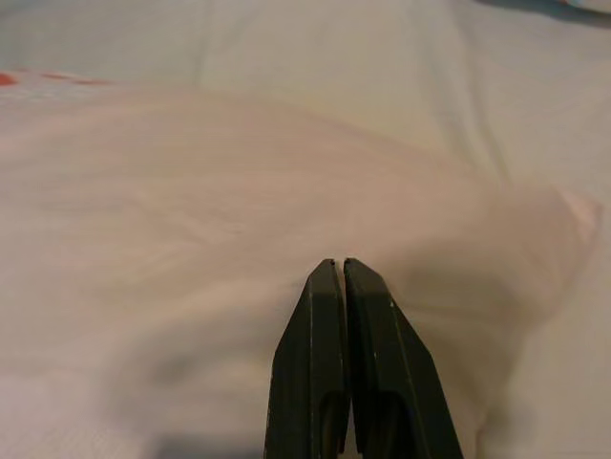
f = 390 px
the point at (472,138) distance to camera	32.5 cm
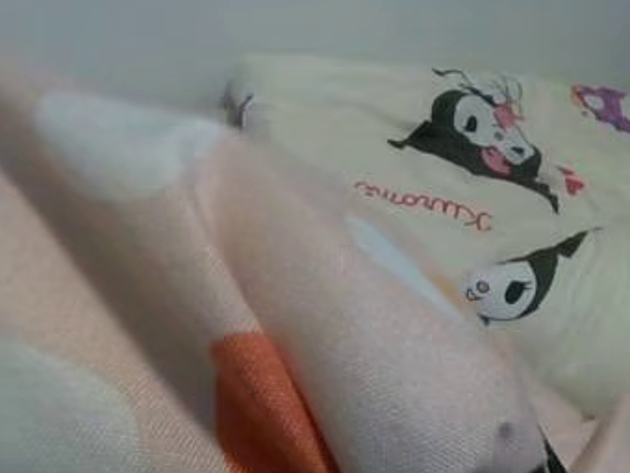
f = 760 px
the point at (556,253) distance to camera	70.1 cm
